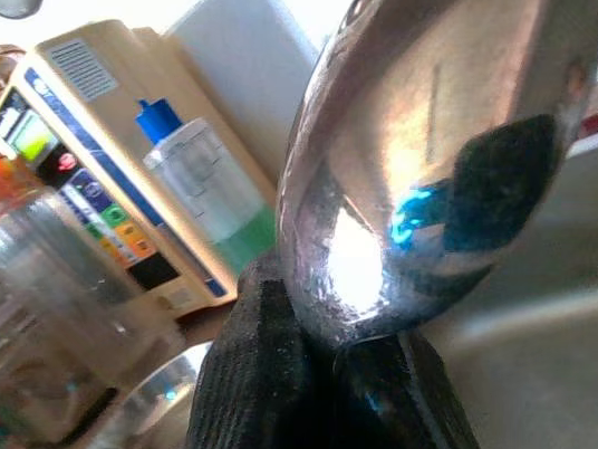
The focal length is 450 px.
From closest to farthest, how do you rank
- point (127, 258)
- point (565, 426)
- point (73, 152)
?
point (565, 426) < point (73, 152) < point (127, 258)

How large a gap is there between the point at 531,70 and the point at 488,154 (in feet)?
0.041

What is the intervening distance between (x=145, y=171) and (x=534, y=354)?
1.190ft

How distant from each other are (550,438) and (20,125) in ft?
1.650

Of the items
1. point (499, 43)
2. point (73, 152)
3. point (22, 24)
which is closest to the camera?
point (499, 43)

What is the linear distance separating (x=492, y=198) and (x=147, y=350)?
1.412 ft

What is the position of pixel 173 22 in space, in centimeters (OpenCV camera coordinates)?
(-13.8, -22.1, 48.9)

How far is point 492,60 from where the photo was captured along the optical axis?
0.212 ft

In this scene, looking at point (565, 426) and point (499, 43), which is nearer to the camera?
point (499, 43)

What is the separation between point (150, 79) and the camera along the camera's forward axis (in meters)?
0.420

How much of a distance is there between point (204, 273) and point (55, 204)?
156mm

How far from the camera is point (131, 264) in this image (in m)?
0.444

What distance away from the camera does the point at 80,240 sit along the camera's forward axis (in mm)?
422

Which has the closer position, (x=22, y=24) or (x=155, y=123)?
(x=155, y=123)

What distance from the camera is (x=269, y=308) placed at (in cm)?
6.7

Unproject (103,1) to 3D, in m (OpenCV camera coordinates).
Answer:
(-0.226, -0.257, 0.510)

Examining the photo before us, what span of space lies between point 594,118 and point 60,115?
1.372ft

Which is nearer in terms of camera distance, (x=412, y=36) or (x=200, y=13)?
(x=412, y=36)

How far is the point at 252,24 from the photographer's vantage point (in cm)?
46.0

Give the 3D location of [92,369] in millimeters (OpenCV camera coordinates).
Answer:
(-213, 148, 446)

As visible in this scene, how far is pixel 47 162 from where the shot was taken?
0.411m

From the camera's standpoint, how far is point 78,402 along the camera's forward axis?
43.2cm

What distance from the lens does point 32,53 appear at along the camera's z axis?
34.6cm
